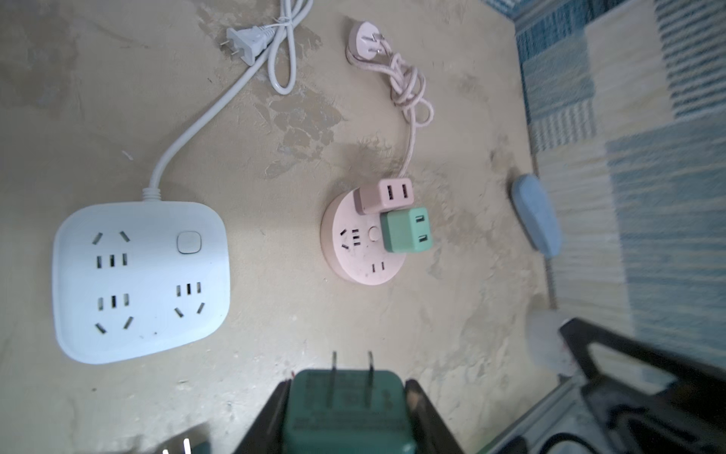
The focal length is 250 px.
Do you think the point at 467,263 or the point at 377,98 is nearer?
the point at 377,98

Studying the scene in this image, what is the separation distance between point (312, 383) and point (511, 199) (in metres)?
0.51

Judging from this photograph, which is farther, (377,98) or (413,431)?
(377,98)

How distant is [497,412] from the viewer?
395 millimetres

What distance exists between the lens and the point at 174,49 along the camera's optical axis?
0.733ft

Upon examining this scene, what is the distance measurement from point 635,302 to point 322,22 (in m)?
0.65

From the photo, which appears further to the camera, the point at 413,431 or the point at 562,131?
the point at 562,131

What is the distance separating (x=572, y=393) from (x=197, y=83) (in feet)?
2.58

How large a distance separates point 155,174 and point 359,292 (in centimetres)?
21.7

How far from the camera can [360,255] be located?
262mm

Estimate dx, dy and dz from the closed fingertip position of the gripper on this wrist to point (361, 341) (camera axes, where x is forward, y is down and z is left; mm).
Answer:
(193, 78, -15)

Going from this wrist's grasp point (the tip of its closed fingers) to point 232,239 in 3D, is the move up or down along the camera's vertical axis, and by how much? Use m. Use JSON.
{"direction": "up", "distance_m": 0.034}

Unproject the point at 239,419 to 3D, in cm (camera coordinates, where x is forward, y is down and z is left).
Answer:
(22.1, 16.3, 9.4)

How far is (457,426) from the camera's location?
0.204 ft

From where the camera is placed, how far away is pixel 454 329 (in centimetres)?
36.5

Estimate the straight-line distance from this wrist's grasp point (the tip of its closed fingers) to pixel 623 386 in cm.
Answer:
13.4

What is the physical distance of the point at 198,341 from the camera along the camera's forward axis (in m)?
0.21

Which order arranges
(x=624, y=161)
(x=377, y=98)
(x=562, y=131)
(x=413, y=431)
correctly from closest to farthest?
1. (x=413, y=431)
2. (x=377, y=98)
3. (x=624, y=161)
4. (x=562, y=131)

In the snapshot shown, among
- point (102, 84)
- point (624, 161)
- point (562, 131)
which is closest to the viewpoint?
point (102, 84)

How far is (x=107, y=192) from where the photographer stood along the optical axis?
0.631 ft

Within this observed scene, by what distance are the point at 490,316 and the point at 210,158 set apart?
44.2cm

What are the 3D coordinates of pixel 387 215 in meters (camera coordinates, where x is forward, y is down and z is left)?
(0.267, -0.004, -0.041)

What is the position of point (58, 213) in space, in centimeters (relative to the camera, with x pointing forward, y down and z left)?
(17.8, -0.4, 20.4)

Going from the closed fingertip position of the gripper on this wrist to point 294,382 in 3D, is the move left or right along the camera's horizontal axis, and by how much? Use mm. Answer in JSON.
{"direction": "left", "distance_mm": 18}

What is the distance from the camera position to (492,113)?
18.59 inches

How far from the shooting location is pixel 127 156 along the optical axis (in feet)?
0.66

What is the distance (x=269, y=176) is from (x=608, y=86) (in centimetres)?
61.6
